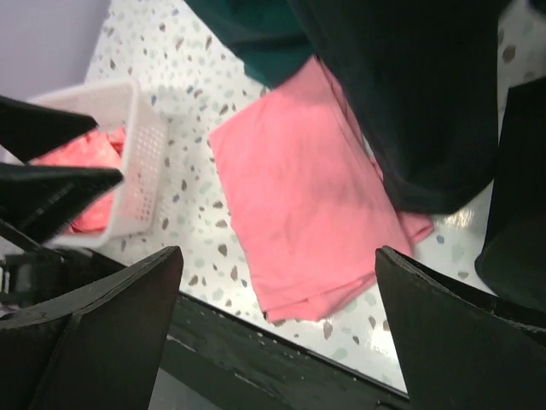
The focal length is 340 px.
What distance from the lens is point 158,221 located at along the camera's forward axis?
1.857 feet

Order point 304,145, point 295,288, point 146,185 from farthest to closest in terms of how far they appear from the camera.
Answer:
point 146,185
point 304,145
point 295,288

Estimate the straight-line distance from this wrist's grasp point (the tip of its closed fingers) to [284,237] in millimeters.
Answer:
287

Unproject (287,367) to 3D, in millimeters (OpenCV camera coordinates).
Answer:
(9, 195, 414)

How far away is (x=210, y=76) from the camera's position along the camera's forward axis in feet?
1.886

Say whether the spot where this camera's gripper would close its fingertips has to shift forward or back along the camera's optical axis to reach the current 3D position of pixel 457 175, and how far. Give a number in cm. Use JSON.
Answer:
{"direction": "forward", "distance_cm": 18.0}

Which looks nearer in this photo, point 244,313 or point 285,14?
point 285,14

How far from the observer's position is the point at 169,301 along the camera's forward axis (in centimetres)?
13.2

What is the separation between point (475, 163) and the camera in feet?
1.085

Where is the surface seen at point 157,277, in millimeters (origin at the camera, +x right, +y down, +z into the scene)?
(-44, 24, 119)

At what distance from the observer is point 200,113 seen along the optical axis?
22.43 inches

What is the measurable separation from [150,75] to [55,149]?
38.9cm

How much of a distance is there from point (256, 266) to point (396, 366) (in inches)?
8.01

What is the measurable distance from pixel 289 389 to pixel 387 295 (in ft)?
1.088

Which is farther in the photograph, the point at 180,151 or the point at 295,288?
the point at 180,151

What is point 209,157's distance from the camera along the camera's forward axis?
540mm

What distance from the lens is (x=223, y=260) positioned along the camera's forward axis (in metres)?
0.491

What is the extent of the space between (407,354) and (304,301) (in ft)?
0.986

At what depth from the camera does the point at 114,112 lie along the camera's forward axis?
602mm

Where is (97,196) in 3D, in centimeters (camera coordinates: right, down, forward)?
(-14.6, -1.1, 26.7)

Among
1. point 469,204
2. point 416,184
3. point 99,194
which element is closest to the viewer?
point 99,194

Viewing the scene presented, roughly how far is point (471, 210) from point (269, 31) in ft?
0.990

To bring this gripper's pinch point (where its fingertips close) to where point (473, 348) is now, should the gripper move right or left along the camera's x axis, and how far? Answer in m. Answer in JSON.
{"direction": "right", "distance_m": 0.044}

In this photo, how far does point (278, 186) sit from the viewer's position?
45.6 cm

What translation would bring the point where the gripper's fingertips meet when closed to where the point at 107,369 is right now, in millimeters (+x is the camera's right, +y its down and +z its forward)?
(-44, 24, -63)

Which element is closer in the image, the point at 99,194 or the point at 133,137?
the point at 99,194

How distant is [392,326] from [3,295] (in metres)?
0.536
